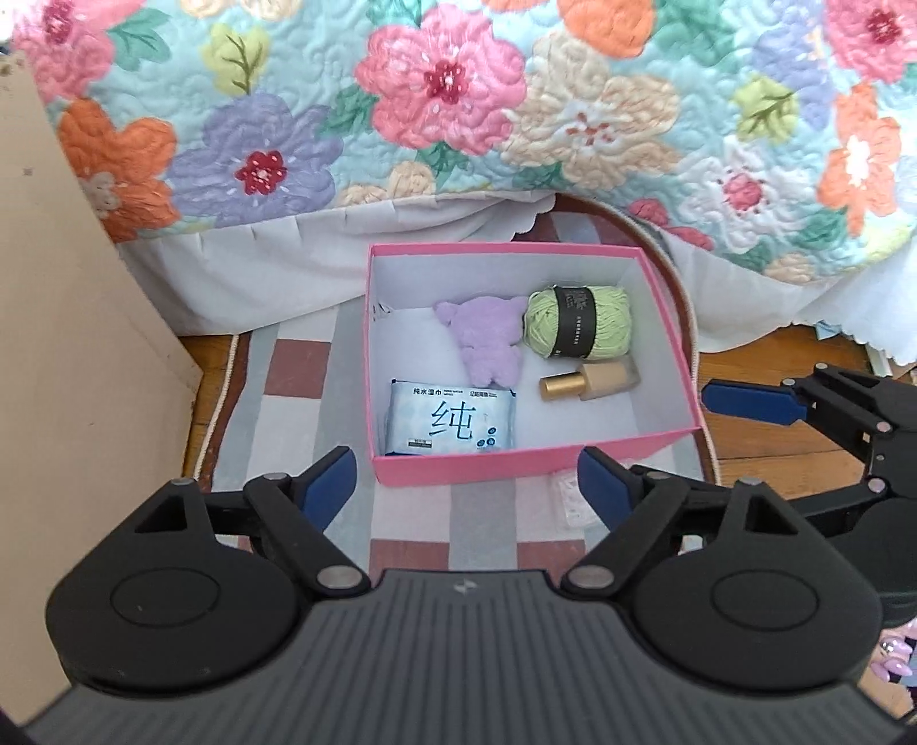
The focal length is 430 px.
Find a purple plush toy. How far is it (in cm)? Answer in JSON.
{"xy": [488, 344], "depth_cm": 43.2}
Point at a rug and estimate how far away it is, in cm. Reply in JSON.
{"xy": [287, 413], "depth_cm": 40.7}
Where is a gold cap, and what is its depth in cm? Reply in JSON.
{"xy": [561, 386], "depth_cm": 42.6}
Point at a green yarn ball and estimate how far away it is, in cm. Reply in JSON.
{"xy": [576, 324], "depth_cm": 41.4}
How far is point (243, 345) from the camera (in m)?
0.440
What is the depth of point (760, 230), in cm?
33.7
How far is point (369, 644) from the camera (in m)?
0.045
